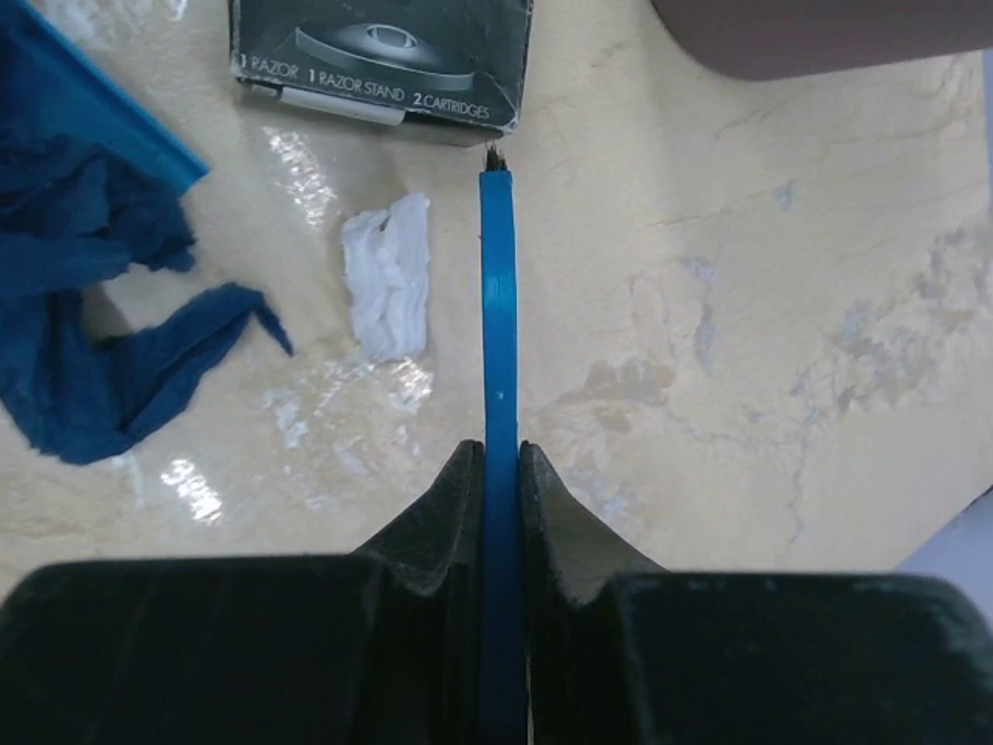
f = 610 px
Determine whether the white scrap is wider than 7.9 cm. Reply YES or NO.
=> NO
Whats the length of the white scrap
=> Best guess, 6.6 cm.
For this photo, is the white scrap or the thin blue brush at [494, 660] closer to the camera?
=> Looks like the thin blue brush.
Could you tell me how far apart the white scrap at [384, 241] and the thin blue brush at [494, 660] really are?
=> Best guess: 20.0 cm.
